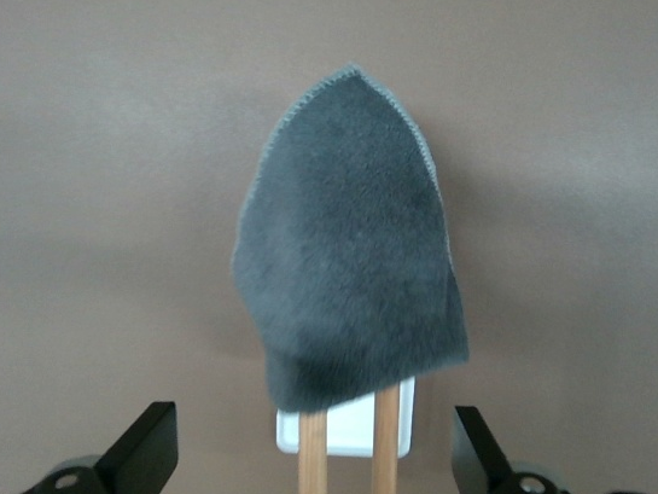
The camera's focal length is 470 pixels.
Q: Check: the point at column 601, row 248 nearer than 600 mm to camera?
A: yes
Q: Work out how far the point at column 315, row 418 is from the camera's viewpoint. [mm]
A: Maybe 231 mm.
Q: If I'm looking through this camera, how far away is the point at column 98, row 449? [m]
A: Maybe 0.39 m.
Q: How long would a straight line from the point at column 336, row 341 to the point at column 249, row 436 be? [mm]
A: I get 222 mm.
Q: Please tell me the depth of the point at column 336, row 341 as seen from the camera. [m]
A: Maybe 0.20 m.
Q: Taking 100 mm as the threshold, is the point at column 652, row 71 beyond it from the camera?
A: yes
